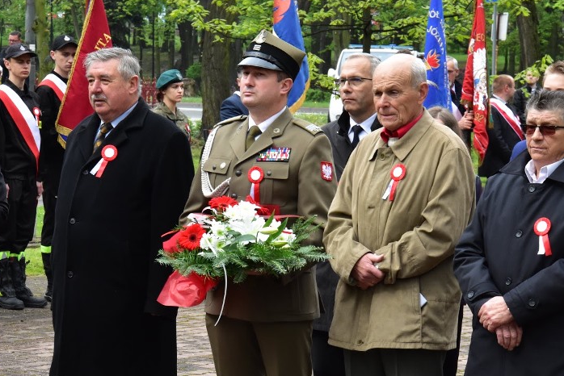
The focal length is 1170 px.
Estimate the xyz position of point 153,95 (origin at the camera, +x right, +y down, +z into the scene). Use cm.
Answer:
(-486, -349, 4412)

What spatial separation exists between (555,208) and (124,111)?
2.12 meters

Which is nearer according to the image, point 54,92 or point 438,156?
point 438,156

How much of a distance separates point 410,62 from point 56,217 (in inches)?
73.6

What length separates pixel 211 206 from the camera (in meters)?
5.20

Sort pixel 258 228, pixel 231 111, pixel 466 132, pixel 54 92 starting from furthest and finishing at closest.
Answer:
pixel 466 132
pixel 54 92
pixel 231 111
pixel 258 228

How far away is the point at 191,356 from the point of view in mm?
9523

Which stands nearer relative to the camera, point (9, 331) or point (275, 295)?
point (275, 295)

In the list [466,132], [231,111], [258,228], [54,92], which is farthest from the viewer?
[466,132]

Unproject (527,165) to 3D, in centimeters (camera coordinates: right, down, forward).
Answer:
(103, -9, 492)

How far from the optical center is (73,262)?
5.52 meters

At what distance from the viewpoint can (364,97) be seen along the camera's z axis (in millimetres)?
6151

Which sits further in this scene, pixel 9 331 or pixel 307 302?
pixel 9 331

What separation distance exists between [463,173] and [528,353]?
0.93 m

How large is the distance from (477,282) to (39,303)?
24.9 ft

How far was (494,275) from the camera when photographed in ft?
15.9

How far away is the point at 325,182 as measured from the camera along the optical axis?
18.2ft

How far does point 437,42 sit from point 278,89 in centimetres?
635

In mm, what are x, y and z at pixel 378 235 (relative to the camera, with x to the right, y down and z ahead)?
(432, 212, 5239)

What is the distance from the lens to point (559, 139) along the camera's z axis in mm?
4855

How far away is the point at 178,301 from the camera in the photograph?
16.8 feet

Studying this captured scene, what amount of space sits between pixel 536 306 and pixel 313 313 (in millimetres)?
1244

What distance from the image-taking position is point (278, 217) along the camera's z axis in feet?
17.6
